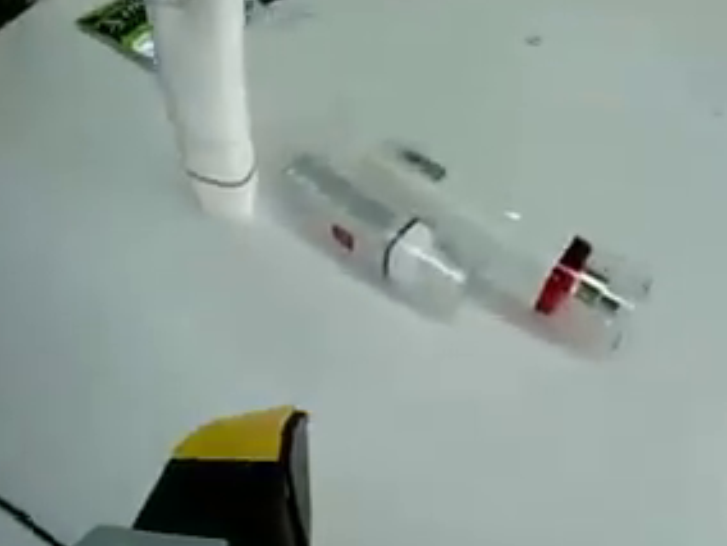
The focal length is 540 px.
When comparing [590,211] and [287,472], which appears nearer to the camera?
[287,472]

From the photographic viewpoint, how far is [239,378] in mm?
264

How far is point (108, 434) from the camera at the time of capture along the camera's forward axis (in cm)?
24.5

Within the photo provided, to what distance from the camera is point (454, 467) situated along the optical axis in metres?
0.239

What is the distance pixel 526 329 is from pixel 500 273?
36 millimetres

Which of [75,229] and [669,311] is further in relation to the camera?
[75,229]

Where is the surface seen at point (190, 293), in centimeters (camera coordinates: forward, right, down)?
(29.1, -9.6, 1.4)

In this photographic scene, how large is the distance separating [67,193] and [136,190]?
55 millimetres

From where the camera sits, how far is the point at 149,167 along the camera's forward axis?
0.340 metres

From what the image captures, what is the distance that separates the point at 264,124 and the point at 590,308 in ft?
0.800

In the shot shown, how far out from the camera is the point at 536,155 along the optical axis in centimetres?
35.1

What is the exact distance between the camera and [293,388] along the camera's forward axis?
262mm

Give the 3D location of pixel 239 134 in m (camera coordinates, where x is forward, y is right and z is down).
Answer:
(0.264, -0.065, -0.066)

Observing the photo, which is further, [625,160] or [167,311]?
[625,160]

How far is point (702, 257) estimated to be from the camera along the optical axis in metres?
0.300

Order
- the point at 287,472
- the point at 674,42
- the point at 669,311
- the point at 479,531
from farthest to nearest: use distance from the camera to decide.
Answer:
the point at 674,42 → the point at 669,311 → the point at 479,531 → the point at 287,472

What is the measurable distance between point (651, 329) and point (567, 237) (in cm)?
7.7

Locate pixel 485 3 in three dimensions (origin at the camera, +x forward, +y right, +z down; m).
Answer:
(0.467, 0.108, -0.259)

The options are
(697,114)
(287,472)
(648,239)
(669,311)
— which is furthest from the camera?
(697,114)

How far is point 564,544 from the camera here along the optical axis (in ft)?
0.704

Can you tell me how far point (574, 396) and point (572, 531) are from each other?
0.072 meters

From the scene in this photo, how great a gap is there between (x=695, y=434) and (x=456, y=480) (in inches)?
5.02

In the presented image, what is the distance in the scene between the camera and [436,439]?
247 millimetres
